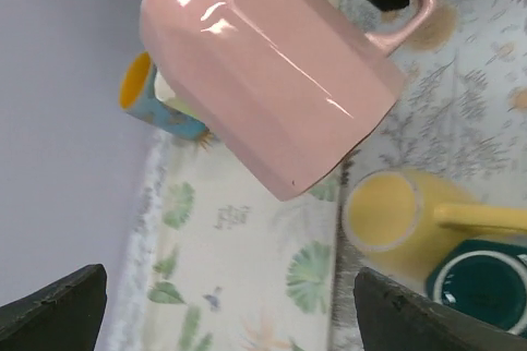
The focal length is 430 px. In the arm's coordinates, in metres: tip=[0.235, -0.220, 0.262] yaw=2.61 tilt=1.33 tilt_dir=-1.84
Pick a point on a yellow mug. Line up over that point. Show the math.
Yellow mug: pixel (395, 214)
Spot straight below the gripper: (471, 331)
Gap right in the image ≈ -0.001 m
Gap up in the image ≈ 0.065 m
Image right, in the arm's axes = (cos(yaw), sin(yaw)) = (cos(2.61), sin(2.61)) = (-0.862, 0.507)
Image up, in the arm's axes = (-sin(yaw), cos(yaw)) = (-0.507, -0.862)
Move = gap right × image right + gap up × image up = -0.001 × (-0.862, 0.507) + 0.065 × (-0.507, -0.862) = (-0.032, -0.057) m
New position = tip + move = (0.235, -0.220) + (-0.032, -0.057) = (0.203, -0.277) m
Distance to move = √((-0.032)² + (-0.057)²) = 0.065 m
Already lined up (within 0.02 m)? 0.065 ≥ 0.02, so no
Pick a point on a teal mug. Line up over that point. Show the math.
Teal mug: pixel (493, 286)
Spot straight below the gripper: (471, 331)
Gap right in the image ≈ 0.047 m
Gap up in the image ≈ 0.010 m
Image right, in the arm's axes = (cos(yaw), sin(yaw)) = (cos(2.61), sin(2.61)) = (-0.862, 0.507)
Image up, in the arm's axes = (-sin(yaw), cos(yaw)) = (-0.507, -0.862)
Move = gap right × image right + gap up × image up = 0.047 × (-0.862, 0.507) + 0.010 × (-0.507, -0.862) = (-0.046, 0.015) m
New position = tip + move = (0.235, -0.220) + (-0.046, 0.015) = (0.189, -0.205) m
Distance to move = √((-0.046)² + 0.015²) = 0.048 m
Already lined up (within 0.02 m)? 0.048 ≥ 0.02, so no
